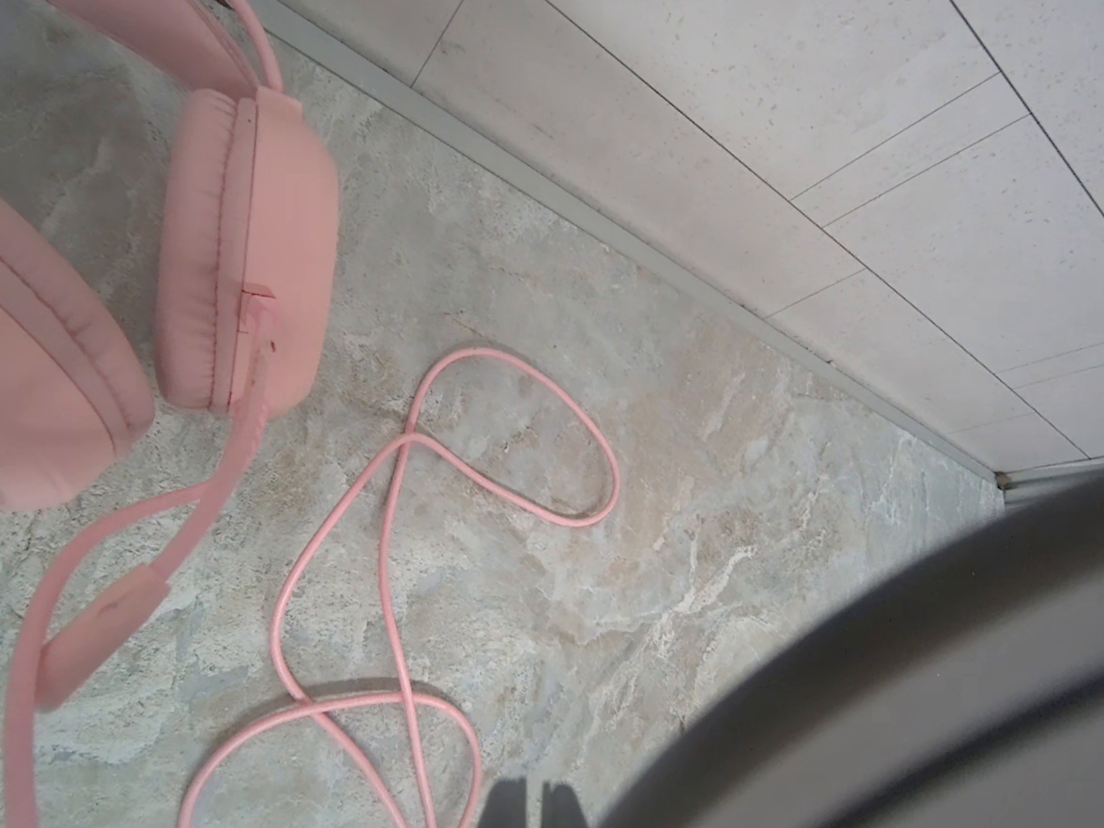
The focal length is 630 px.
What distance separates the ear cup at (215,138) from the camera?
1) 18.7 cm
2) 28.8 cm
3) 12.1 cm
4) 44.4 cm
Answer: 1) 18.7 cm
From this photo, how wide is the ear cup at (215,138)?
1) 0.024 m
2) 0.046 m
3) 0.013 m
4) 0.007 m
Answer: 1) 0.024 m
